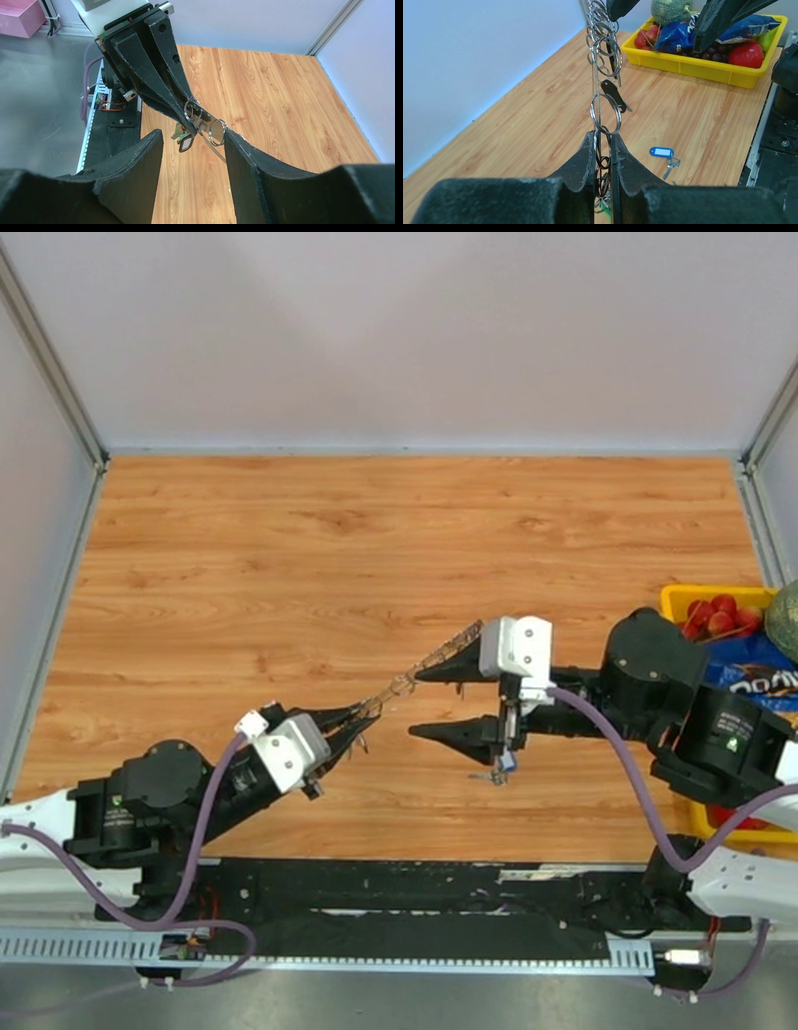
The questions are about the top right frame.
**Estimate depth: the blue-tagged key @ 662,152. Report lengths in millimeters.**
448 mm

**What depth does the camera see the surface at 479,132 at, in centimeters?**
65.4 cm

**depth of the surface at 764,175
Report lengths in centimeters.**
36.7 cm

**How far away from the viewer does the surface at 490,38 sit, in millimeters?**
697 mm

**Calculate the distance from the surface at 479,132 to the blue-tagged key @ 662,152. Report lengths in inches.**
20.5 in

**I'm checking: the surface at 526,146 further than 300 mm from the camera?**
yes

